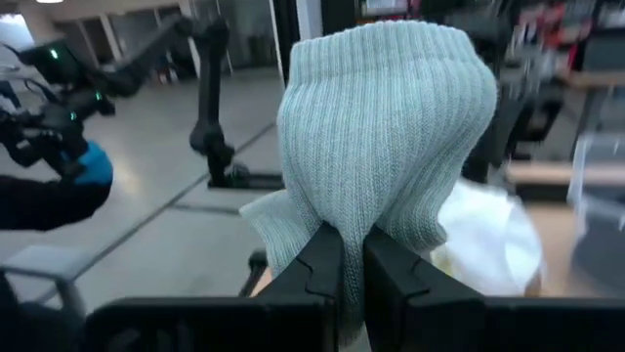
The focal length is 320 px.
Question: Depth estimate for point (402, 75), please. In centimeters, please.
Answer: Approximately 9.9 cm

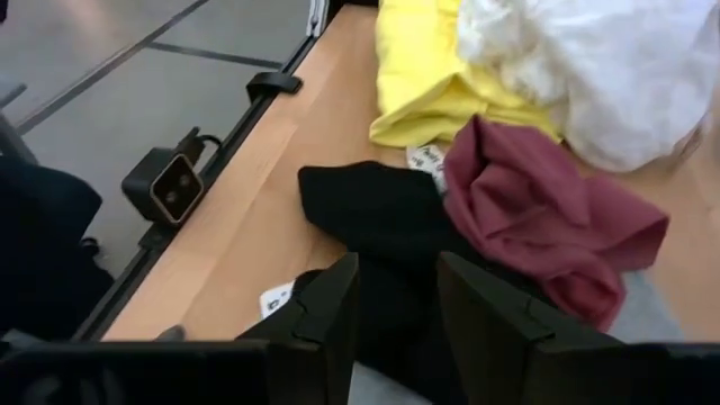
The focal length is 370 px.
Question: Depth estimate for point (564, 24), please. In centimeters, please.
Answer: Approximately 29.1 cm

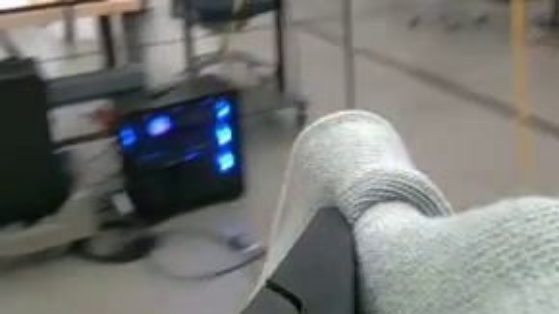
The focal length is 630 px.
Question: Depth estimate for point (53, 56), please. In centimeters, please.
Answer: Approximately 252.7 cm

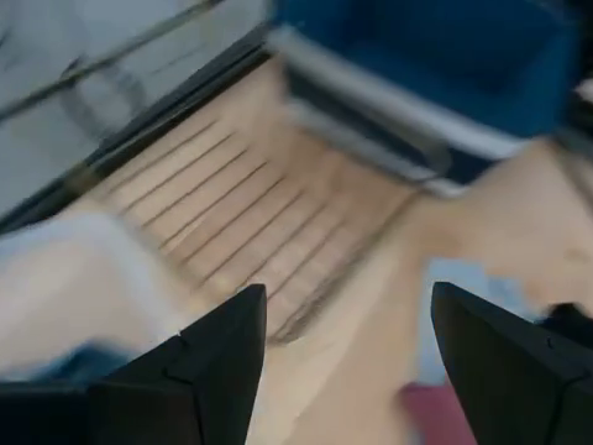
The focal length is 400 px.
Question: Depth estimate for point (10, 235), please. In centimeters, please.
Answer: Approximately 37.7 cm

